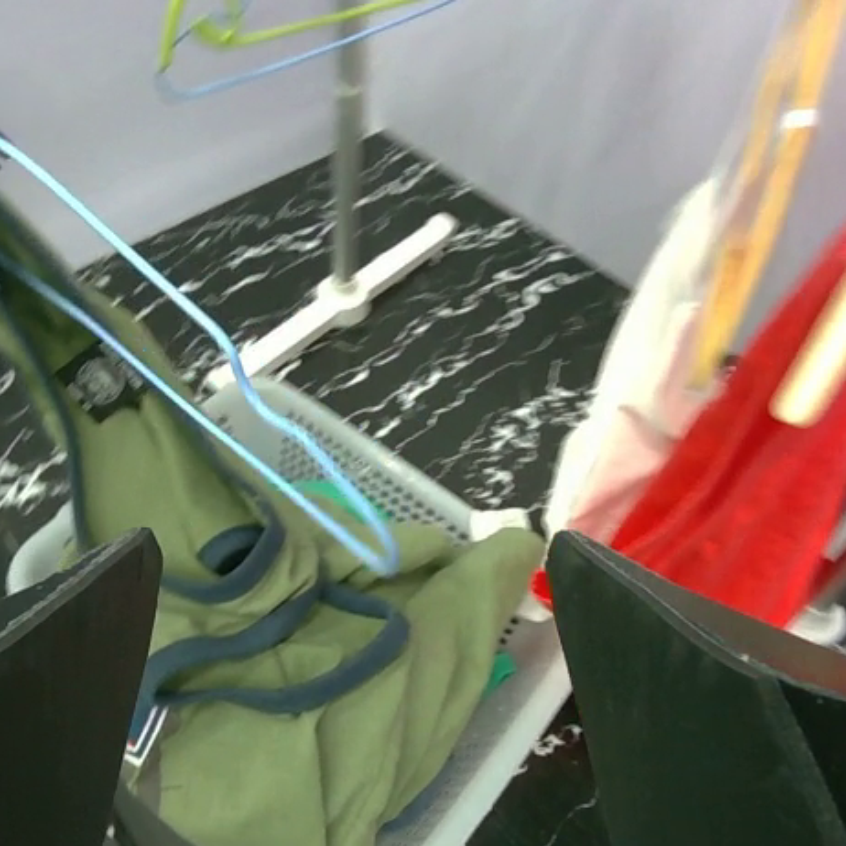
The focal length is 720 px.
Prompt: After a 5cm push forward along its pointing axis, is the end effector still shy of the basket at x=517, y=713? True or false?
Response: True.

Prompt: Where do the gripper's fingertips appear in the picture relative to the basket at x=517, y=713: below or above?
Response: The gripper's fingertips appear above the basket at x=517, y=713 in the picture.

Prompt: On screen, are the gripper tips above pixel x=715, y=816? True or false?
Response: True.

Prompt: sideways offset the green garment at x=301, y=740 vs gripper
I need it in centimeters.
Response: Roughly 2.7cm to the left.

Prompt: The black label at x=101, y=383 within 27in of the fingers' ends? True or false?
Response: True.

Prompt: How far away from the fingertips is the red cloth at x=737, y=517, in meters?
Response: I'd put it at 0.257m.

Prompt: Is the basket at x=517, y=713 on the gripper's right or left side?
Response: Easy: right.

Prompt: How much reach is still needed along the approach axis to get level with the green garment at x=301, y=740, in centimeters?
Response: 4.5cm.

